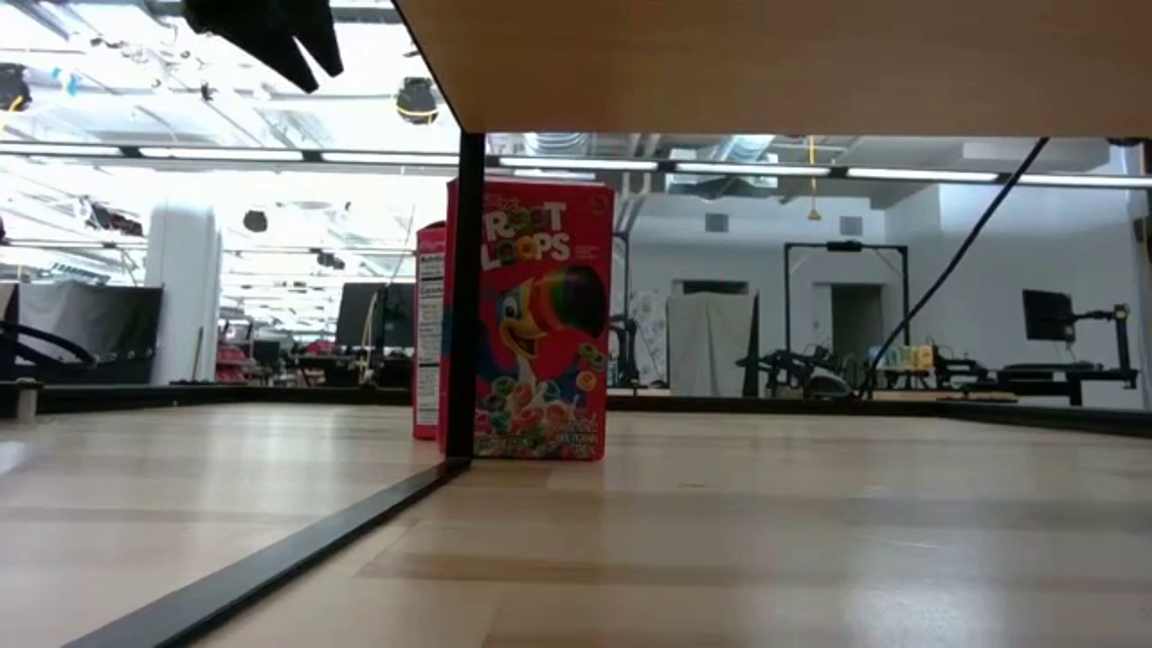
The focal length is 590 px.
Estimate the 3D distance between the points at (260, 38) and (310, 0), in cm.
7.4
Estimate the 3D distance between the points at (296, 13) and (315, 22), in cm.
1.3
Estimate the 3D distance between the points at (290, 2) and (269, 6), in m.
0.018
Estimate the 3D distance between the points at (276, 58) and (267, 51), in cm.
0.7
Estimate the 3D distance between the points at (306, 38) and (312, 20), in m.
0.013
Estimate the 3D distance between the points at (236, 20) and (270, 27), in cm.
2.3
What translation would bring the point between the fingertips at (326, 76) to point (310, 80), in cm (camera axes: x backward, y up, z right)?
-1.6, 0.4, -2.0
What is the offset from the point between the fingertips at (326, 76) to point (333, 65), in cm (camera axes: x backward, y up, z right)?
2.6, -0.3, 1.6
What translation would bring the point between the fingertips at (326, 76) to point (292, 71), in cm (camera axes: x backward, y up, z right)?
-0.8, 0.8, -3.0
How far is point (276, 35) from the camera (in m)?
0.452
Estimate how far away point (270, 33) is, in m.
0.450
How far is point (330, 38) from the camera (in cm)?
41.6
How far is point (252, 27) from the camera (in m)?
0.443
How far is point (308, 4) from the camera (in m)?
0.401
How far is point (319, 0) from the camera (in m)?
0.403
